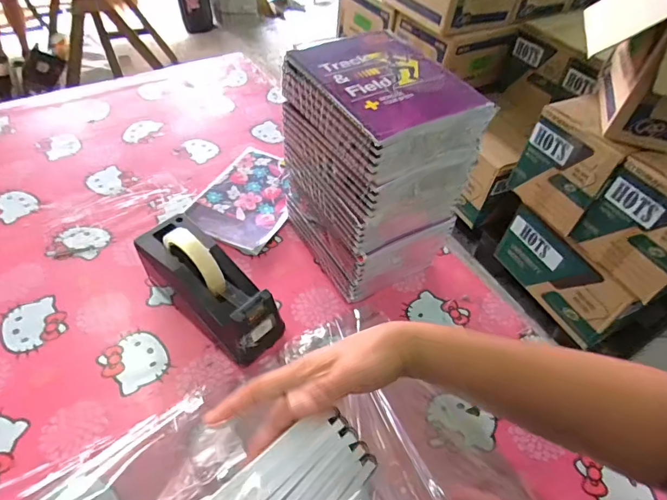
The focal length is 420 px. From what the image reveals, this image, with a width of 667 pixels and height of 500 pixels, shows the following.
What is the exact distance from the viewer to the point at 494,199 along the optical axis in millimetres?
1524

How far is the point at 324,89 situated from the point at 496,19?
5.012 feet

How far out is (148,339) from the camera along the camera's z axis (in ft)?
1.804

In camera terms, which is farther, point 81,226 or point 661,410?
point 81,226

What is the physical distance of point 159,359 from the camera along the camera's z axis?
1.749 ft

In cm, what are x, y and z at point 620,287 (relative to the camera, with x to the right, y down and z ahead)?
(79.8, 10.3, 116.8)

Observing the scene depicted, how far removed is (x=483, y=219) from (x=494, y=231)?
6.2 centimetres

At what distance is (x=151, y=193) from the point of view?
2.405 feet

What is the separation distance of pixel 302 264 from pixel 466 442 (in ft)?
1.070

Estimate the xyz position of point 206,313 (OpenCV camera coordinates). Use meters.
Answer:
(-0.156, 0.078, 0.515)

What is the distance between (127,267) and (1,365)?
0.188 metres

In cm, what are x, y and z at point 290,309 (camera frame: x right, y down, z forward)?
(-6.0, 8.5, 59.3)

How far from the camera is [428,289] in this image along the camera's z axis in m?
0.628

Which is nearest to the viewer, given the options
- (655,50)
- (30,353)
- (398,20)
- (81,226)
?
(30,353)

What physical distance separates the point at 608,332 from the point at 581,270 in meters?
0.212

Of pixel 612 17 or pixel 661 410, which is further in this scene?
pixel 612 17

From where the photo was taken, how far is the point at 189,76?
0.998 metres

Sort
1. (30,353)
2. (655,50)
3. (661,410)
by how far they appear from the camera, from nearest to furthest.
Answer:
1. (661,410)
2. (30,353)
3. (655,50)

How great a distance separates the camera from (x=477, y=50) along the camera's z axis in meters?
1.669

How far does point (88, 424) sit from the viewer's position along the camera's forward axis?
47.6 centimetres

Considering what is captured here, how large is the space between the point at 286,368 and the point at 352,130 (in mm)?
241

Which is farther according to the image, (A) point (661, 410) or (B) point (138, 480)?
(B) point (138, 480)

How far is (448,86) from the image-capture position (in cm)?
44.7
